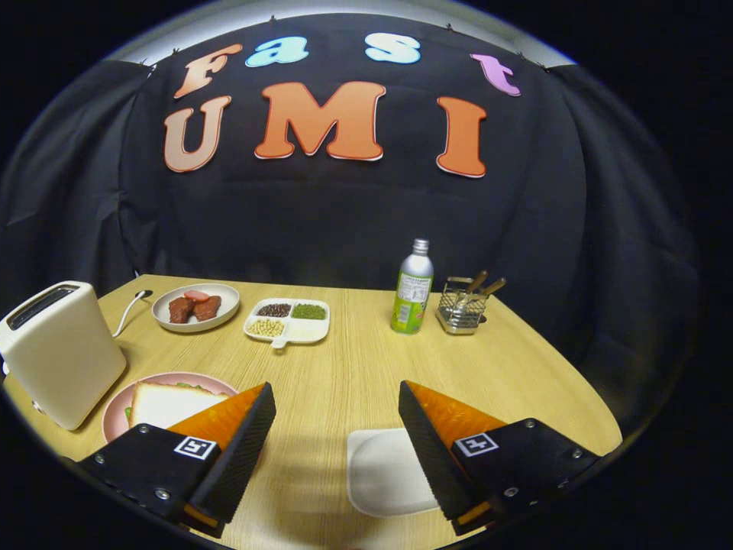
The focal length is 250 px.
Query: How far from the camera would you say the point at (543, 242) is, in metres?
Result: 0.703 metres
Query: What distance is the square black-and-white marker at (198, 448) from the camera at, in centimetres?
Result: 5.2 centimetres
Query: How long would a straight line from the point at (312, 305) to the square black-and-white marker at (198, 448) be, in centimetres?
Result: 51.4 centimetres
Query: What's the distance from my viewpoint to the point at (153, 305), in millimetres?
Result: 403 millimetres
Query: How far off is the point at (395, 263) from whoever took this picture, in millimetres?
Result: 765 millimetres
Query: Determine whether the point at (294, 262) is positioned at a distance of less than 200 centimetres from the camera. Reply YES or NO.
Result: YES
